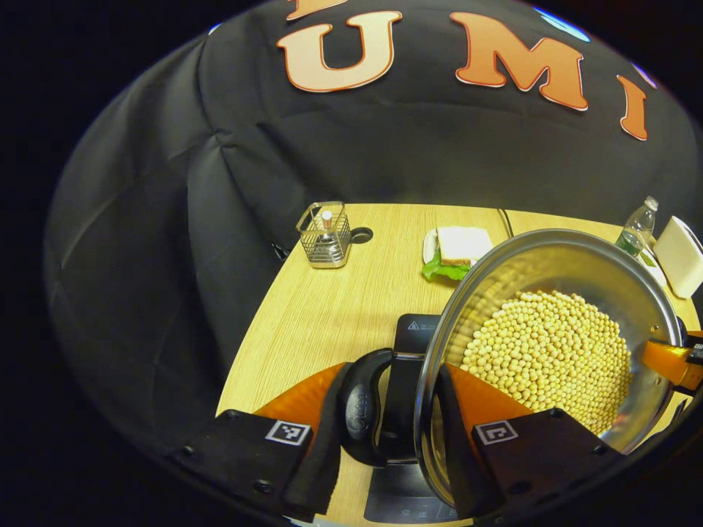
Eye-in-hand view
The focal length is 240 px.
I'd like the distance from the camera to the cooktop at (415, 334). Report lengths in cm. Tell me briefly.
From the viewpoint of this photo, the cooktop at (415, 334) is 26.1 cm away.

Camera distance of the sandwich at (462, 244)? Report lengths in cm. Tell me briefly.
The sandwich at (462, 244) is at a depth of 35.8 cm.

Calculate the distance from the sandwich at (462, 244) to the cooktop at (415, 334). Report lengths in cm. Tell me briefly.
Measured in 3D, the distance from the sandwich at (462, 244) to the cooktop at (415, 334) is 19.7 cm.

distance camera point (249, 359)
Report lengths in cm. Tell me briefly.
From where the picture was taken, point (249, 359) is about 31.5 cm away.

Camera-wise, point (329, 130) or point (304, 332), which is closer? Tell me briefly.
Of point (329, 130) and point (304, 332), the one in front from the camera's view is point (304, 332).

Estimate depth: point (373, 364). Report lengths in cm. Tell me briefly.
Point (373, 364) is at a depth of 13.2 cm.

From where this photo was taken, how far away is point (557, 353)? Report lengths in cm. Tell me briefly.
Measured from the camera, point (557, 353) is 13.1 cm away.

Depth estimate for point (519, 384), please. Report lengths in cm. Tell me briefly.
The distance from the camera to point (519, 384) is 12.4 cm.

